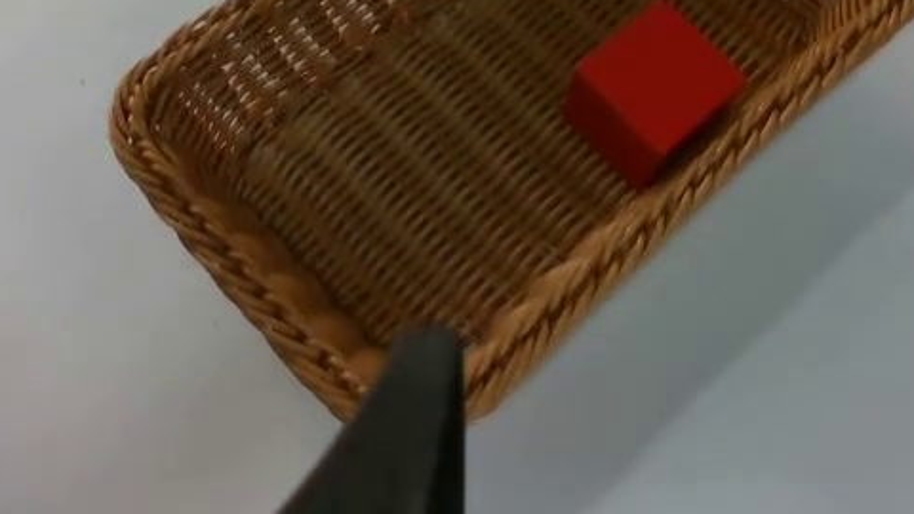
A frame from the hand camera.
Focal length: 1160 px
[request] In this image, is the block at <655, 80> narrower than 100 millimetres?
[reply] yep
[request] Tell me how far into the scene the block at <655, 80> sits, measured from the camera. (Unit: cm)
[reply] approx. 43.9 centimetres
